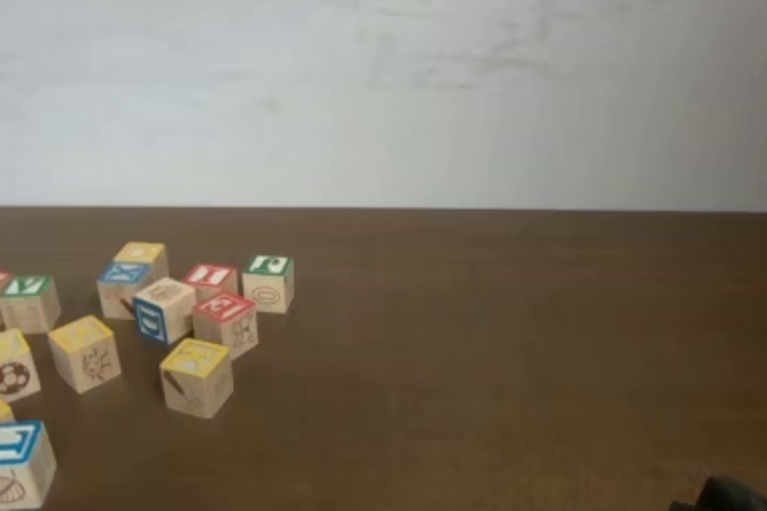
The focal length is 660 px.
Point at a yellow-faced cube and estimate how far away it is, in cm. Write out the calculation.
Position in the image: (198, 379)
Edges: (197, 341), (197, 415)
Size in the image = 415 − 341 = 74 px
True size ≈ 4.2 cm
Distance = focal length × true size / size in the image = 660 × 4.2 / 74 = 37.5 cm
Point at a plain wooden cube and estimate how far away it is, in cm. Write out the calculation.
Position in the image: (85, 351)
Edges: (72, 322), (98, 383)
Size in the image = √((98 − 72)² + (383 − 322)²) = 66 px
True size ≈ 4.0 cm
Distance = focal length × true size / size in the image = 660 × 4.0 / 66 = 40.0 cm
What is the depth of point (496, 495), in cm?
31.4
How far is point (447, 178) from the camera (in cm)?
60.7
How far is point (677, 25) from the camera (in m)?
0.52
